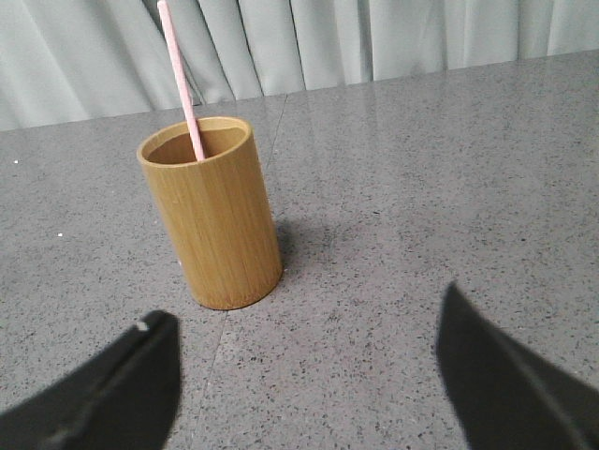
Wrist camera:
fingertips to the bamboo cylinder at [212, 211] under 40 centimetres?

Yes.

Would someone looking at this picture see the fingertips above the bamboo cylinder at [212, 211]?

No.

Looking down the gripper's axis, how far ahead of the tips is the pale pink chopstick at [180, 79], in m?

Around 0.249 metres.

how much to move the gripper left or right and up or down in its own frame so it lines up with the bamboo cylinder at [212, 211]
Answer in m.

0.061 metres to the left, then 0.037 metres down.

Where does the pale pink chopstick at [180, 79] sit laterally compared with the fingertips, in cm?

8.9 centimetres to the left.

